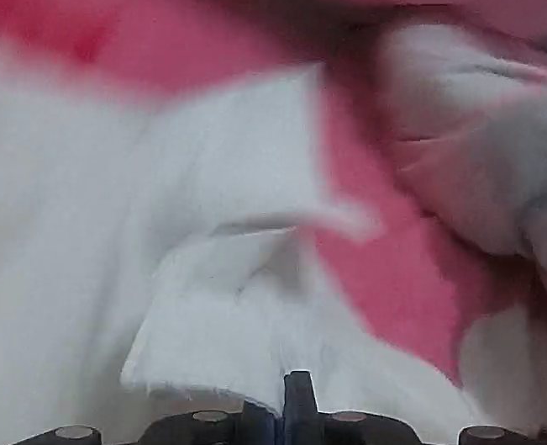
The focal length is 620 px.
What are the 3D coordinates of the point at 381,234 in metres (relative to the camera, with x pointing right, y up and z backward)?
(0.047, -0.005, -0.272)

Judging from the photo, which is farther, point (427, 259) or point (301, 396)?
point (427, 259)

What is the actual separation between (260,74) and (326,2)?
9.6 centimetres

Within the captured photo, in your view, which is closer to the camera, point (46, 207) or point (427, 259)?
point (46, 207)

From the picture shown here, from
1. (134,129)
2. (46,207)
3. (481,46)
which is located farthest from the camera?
(481,46)

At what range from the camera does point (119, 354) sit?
17.1 centimetres

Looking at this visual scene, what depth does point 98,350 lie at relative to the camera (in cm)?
17.2

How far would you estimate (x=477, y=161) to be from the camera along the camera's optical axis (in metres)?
0.265

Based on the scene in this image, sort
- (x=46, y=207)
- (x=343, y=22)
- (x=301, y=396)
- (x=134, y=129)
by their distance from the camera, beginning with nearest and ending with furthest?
(x=301, y=396) < (x=46, y=207) < (x=134, y=129) < (x=343, y=22)

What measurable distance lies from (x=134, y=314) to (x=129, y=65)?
14.6cm

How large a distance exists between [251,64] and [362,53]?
0.079 meters

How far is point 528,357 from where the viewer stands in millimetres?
257

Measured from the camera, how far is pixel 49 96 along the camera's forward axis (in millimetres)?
229

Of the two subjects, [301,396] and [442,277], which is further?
[442,277]

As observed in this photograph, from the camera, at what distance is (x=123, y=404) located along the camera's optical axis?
0.511 ft

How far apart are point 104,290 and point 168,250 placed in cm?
2.5

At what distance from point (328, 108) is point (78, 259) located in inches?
6.98

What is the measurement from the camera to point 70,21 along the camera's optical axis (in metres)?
0.290

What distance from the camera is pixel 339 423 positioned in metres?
0.094

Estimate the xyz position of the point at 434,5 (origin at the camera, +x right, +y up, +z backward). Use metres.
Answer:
(0.090, 0.121, -0.331)

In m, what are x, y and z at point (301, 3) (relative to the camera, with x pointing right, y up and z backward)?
(0.018, 0.145, -0.402)

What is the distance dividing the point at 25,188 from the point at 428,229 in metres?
0.178

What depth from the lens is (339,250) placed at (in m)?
0.252
